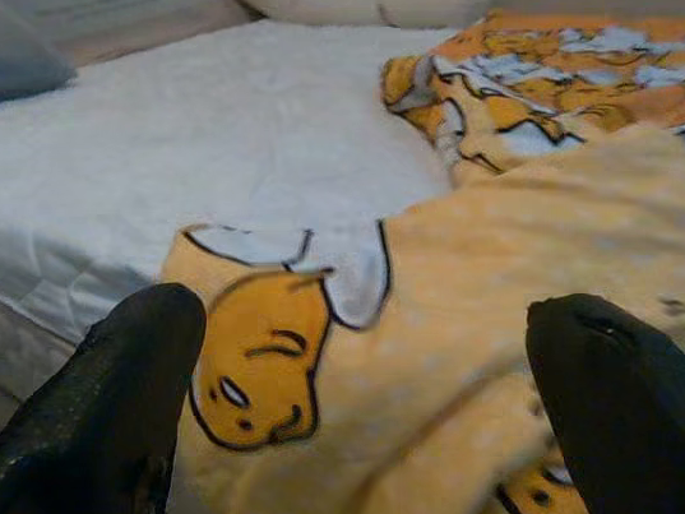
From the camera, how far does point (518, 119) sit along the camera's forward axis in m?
0.54

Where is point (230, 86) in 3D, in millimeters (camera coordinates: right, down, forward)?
(-202, -305, 933)

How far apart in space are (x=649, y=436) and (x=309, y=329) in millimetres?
273

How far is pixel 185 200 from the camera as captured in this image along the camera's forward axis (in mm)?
567

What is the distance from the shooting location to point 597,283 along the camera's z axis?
34.3 centimetres

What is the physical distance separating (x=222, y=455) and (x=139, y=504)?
270mm

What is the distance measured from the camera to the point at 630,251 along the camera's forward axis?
1.178 feet

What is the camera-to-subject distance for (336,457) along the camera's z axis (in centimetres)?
29.7

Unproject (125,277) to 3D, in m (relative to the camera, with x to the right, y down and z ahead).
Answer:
(-0.192, 0.019, 0.451)

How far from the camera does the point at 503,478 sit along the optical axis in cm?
25.3

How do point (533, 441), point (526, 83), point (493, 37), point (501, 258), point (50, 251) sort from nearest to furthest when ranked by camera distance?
1. point (533, 441)
2. point (501, 258)
3. point (50, 251)
4. point (526, 83)
5. point (493, 37)

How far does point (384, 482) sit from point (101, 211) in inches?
16.98

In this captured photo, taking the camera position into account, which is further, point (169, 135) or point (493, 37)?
point (493, 37)

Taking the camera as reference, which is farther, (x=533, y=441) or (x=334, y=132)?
(x=334, y=132)

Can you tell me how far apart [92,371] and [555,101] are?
31.81 inches

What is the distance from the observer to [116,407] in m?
0.06

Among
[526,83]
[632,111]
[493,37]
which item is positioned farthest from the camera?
[493,37]

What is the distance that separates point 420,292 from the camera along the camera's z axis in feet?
1.14

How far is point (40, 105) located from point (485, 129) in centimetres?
78.0

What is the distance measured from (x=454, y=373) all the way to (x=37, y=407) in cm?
24.8

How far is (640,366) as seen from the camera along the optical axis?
7.2 centimetres

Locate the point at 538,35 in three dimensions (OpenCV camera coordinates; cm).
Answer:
(40.3, -45.5, 109.4)

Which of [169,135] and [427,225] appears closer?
[427,225]
